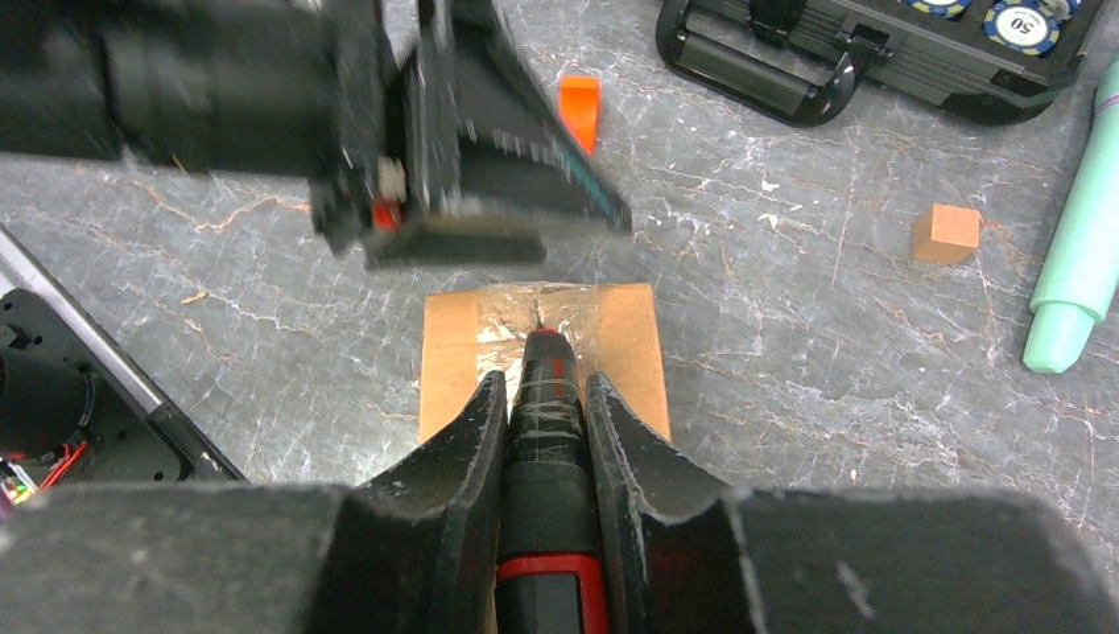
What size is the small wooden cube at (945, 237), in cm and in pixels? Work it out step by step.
True size ≈ 3.3 cm
Edge pixels: (942, 262), (950, 206)
Size in the image = sqrt((950 - 942)^2 + (262 - 206)^2) = 57 px
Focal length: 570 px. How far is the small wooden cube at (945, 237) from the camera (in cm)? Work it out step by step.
Distance = focal length * true size / size in the image = 570 * 3.3 / 57 = 33.0 cm
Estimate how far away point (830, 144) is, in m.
0.38
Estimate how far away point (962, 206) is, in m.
0.35
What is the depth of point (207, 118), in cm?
15.9
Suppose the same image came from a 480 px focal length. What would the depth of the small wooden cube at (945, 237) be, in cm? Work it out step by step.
Distance = focal length * true size / size in the image = 480 * 3.3 / 57 = 27.8 cm
